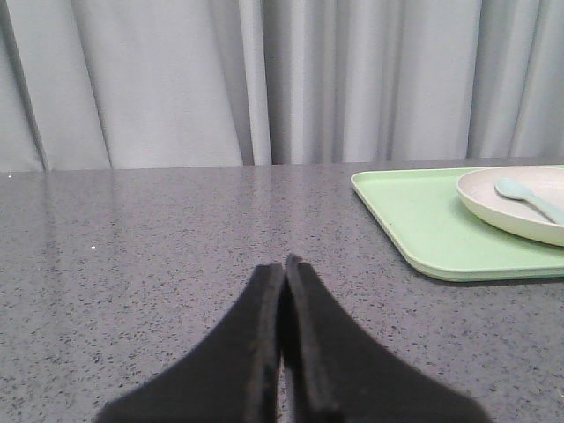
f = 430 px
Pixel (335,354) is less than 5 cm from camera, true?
No
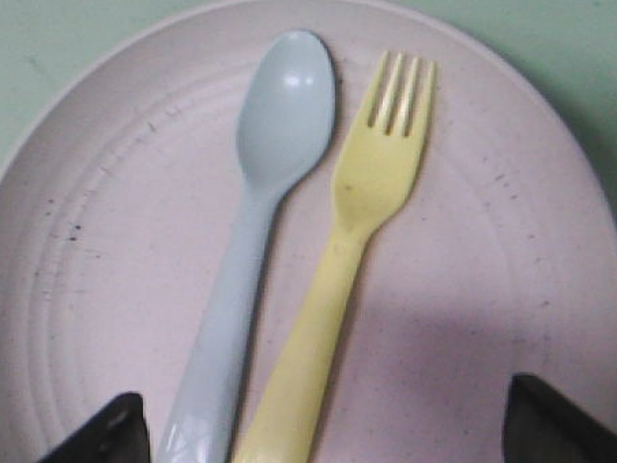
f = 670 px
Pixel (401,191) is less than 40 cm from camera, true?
Yes
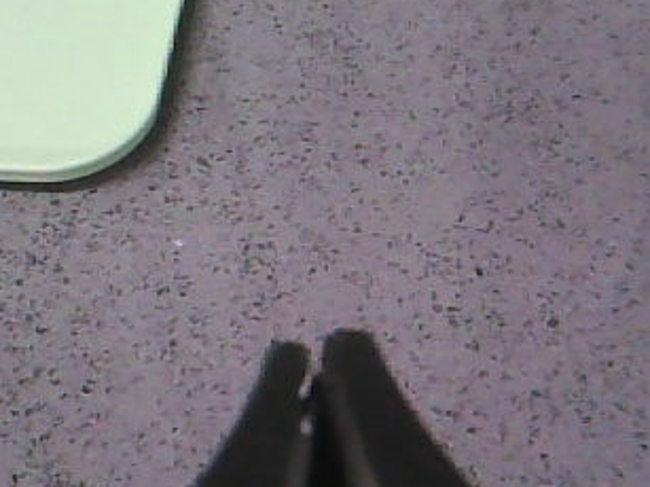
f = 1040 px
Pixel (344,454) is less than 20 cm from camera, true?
Yes
